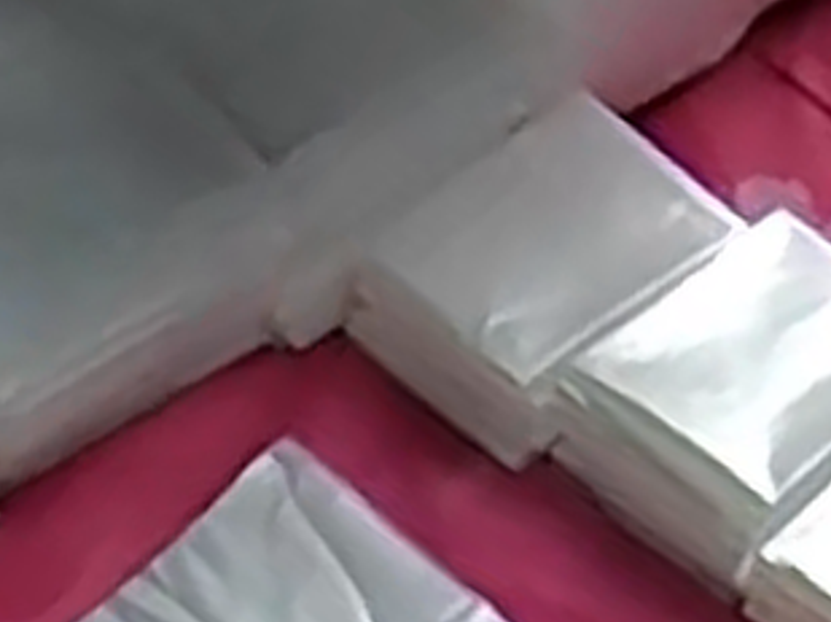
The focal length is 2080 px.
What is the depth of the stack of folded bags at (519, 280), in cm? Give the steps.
Endpoints: (644, 138), (416, 395)
Physical size ≈ 9.2 cm
Size in the image = √((644 − 416)² + (395 − 138)²) = 344 px
Distance = focal length × physical size / size in the image = 2080 × 9.2 / 344 = 55.6 cm
